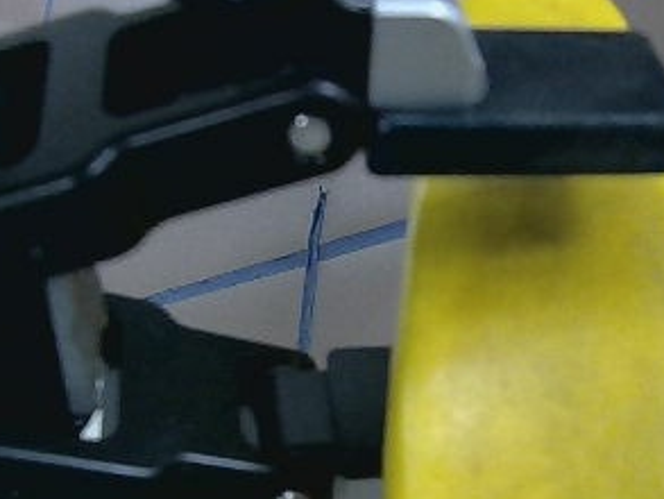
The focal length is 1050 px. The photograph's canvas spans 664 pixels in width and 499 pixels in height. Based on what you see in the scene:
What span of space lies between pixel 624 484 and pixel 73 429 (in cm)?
7.6

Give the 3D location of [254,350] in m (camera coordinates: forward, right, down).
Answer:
(0.183, -0.013, 0.018)

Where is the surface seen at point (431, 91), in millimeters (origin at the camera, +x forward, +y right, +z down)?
(119, 11, -18)

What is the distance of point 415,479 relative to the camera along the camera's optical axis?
0.384ft

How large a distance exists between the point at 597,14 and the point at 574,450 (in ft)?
0.228

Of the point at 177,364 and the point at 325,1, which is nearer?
the point at 325,1

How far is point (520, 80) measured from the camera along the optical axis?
125 mm

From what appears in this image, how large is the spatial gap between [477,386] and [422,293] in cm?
1.6

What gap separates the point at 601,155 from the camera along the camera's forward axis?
12.2cm

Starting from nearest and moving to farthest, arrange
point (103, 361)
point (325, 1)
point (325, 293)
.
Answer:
point (325, 1)
point (103, 361)
point (325, 293)

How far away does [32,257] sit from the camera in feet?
0.407

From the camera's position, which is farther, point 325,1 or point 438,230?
point 438,230

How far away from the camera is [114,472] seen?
152mm

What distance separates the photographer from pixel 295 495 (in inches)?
6.41

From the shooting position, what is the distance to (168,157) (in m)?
0.120

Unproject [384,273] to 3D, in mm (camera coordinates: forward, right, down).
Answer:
(532, 27, 12)

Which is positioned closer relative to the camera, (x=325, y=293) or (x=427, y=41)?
(x=427, y=41)

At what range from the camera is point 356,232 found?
55.9 cm

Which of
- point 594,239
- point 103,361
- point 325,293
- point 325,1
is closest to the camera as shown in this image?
point 325,1

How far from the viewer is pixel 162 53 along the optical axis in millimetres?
123

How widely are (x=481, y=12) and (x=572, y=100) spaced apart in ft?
0.127

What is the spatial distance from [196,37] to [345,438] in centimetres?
7.1
